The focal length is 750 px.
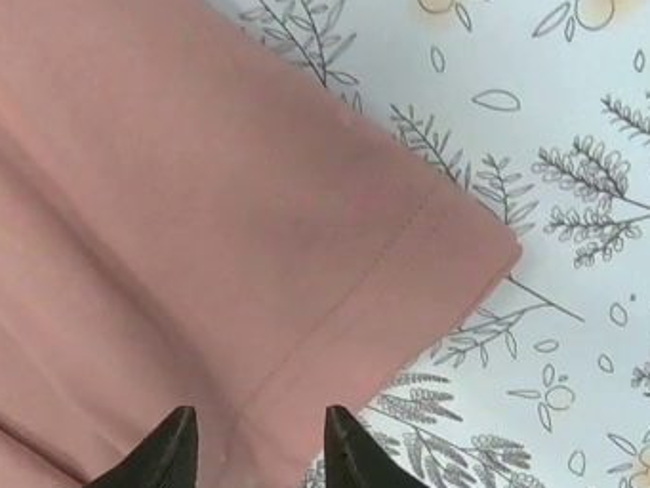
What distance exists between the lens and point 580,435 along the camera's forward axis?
0.223 meters

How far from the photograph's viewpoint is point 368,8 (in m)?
0.185

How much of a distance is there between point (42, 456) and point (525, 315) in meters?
0.154

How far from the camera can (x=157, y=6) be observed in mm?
184

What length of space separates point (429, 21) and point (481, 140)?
0.103 ft

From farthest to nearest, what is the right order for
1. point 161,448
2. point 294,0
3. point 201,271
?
point 201,271
point 294,0
point 161,448

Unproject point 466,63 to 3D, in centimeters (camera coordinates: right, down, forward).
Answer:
(3.4, -4.3, 18.9)

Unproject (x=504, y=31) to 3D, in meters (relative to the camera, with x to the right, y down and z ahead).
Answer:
(0.042, -0.050, 0.187)

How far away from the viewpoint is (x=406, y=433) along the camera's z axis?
0.732 feet

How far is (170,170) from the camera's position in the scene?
0.197 metres

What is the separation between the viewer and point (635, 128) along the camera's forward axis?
0.195m

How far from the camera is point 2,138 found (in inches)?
7.64

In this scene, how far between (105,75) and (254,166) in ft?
0.143

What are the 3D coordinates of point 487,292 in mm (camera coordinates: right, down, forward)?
(43, 13, 203)

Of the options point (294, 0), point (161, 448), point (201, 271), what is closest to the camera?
point (161, 448)

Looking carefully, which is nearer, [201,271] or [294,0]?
[294,0]

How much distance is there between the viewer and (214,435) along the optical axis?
0.221 m

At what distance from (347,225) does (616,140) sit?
0.070m

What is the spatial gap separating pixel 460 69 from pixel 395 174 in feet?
0.096

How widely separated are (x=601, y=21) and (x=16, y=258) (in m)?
0.162

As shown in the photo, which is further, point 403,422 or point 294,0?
point 403,422

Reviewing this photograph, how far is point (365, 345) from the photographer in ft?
0.690
